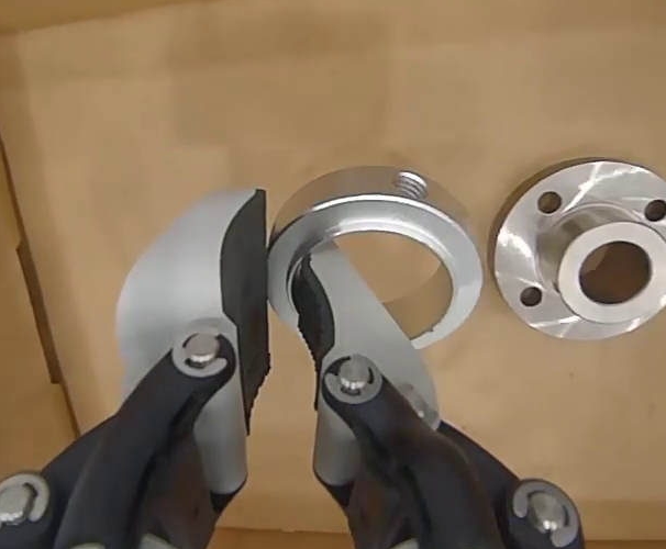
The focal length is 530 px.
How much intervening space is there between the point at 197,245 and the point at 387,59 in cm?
8.7

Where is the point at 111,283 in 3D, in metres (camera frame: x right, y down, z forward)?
(-0.081, 0.004, 0.186)

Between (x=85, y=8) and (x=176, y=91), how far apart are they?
0.121ft

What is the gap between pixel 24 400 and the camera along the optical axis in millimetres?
183

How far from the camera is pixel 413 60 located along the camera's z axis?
155 mm

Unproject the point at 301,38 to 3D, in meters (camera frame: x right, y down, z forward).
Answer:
(-0.009, -0.071, 0.154)

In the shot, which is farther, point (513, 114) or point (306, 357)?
point (306, 357)

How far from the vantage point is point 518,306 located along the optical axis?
170mm

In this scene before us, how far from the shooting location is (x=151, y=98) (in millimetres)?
163

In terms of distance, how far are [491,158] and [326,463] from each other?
10.8 centimetres

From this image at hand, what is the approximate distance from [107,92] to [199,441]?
128 mm

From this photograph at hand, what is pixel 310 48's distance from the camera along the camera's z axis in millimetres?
155

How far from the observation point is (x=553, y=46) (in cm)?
15.0

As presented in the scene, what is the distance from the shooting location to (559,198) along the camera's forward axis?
15.9cm

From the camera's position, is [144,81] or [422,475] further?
[144,81]

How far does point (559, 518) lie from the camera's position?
0.078 metres

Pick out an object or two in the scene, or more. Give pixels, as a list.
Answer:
- silver ring (386, 198)

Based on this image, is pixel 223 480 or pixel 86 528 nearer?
pixel 86 528
